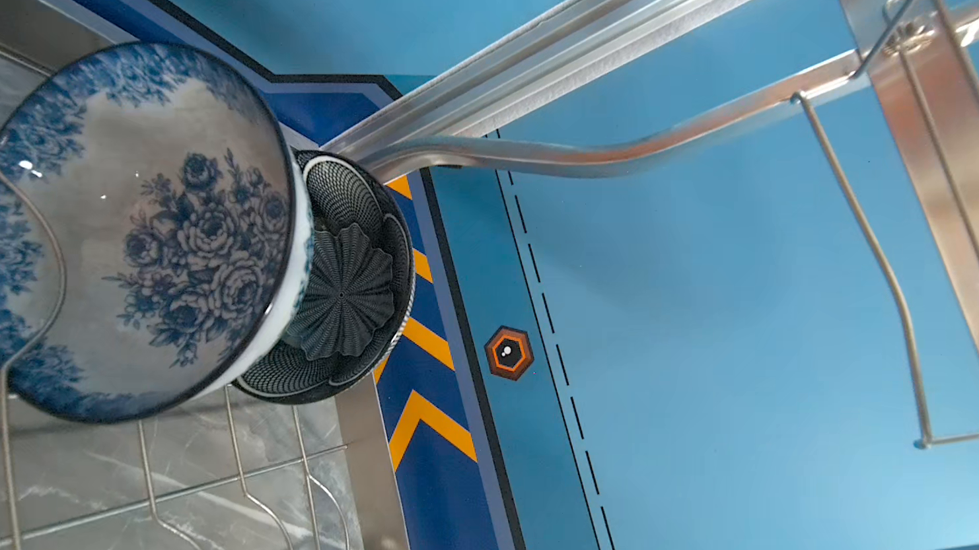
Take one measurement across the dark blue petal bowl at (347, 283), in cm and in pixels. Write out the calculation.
Actual size ≈ 10.7 cm
Opposite edges: (306, 403), (368, 172)
Size in pixels = √((368 − 306)² + (403 − 172)²) = 239 px
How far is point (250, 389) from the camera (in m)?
0.209
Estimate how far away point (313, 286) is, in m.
0.257
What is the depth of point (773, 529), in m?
0.333
